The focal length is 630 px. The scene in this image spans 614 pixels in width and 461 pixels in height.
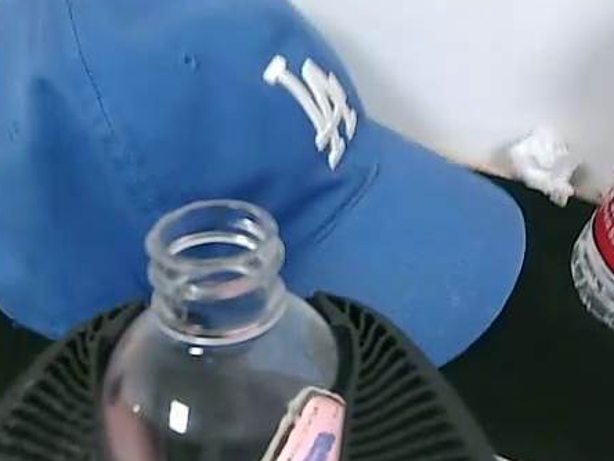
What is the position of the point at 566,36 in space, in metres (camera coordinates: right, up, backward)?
(0.115, 0.086, -0.286)

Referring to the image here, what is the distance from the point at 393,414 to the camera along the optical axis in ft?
0.312

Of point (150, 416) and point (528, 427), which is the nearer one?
point (150, 416)

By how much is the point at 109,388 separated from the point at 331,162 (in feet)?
0.525

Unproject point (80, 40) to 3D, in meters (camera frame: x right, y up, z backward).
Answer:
(-0.073, 0.061, -0.197)

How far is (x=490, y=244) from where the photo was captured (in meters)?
0.274

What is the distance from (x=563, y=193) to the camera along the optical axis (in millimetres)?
302

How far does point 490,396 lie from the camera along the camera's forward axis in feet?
0.816

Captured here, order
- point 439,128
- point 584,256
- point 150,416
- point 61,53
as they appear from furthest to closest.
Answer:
point 439,128 → point 584,256 → point 61,53 → point 150,416

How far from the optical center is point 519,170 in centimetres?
31.8

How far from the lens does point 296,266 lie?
26.4cm

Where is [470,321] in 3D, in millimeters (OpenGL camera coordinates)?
(65, -36, -260)

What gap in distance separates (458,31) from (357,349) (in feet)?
0.759

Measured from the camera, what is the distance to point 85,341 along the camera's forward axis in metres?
0.109

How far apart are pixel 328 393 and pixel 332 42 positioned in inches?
9.97

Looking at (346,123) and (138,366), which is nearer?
(138,366)

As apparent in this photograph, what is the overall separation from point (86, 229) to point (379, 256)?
120mm

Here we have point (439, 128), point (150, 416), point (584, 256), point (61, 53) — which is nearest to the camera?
point (150, 416)

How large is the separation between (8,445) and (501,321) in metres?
0.216

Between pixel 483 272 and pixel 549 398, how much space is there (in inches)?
2.10

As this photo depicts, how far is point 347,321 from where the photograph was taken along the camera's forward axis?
114mm

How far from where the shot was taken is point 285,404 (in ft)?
0.339

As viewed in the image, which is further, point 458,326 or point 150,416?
point 458,326
